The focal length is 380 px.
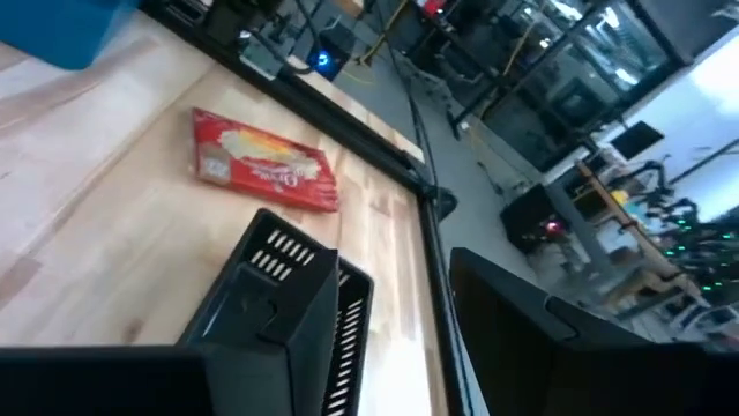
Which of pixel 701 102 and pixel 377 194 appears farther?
pixel 701 102

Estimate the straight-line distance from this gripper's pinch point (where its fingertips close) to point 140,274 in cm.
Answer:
21.9

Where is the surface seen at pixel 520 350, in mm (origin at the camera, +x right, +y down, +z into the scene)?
(28, 27, 69)

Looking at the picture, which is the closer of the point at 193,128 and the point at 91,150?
the point at 91,150

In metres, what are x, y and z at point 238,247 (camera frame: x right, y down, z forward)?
(-0.091, 0.029, 0.265)

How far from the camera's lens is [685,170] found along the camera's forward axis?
138.80 inches

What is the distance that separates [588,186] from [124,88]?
382.5 cm

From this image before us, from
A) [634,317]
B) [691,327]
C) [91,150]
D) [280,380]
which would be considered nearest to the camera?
[280,380]

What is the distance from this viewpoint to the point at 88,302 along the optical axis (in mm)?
221

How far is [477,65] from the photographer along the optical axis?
162.41 inches

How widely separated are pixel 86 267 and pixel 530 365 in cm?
26.4

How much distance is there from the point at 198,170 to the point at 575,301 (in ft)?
10.798

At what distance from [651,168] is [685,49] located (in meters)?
1.460

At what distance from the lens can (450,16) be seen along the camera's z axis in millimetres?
3909

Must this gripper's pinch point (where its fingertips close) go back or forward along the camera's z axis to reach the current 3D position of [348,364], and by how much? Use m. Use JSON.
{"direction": "forward", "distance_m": 0.152}

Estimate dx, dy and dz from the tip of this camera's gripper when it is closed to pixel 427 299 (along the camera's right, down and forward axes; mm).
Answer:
(61, 92, 341)

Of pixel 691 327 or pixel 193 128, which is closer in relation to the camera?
pixel 193 128

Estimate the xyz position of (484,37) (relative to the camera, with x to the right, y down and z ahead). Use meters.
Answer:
(1.228, -1.789, 3.957)

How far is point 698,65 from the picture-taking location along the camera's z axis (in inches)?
150.09

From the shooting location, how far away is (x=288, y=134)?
48.6cm

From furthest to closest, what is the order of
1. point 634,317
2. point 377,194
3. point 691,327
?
point 691,327
point 634,317
point 377,194

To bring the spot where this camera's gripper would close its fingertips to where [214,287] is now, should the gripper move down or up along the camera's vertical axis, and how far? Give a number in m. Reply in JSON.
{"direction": "down", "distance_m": 0.032}

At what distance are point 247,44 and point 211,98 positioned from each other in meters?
0.117

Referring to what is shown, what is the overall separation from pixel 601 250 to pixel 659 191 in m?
1.062

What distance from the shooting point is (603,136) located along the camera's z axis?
3771 millimetres

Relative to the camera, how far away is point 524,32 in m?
3.923

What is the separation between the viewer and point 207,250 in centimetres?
29.7
